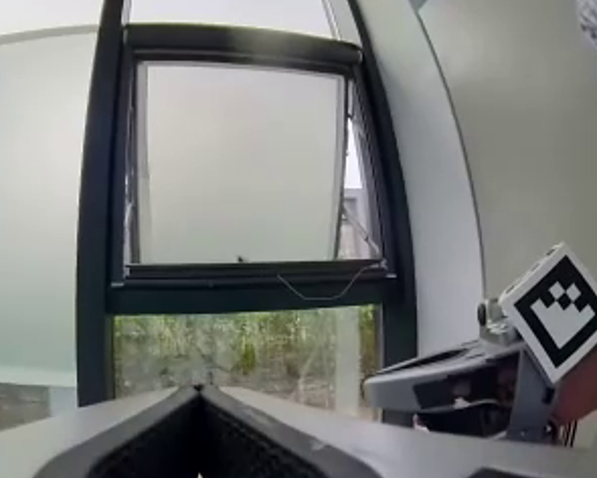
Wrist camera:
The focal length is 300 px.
> So how far is the spot at pixel (100, 187) from the spot at pixel (266, 325) (cm)? Round it.
Roughly 63 cm.
> How far off is the spot at pixel (108, 248) from the spot at pixel (357, 33) (cm)? Round it.
They're about 117 cm apart.
> Identify the one closer to the camera: the spot at pixel (243, 197) or the spot at pixel (108, 248).
That would be the spot at pixel (108, 248).
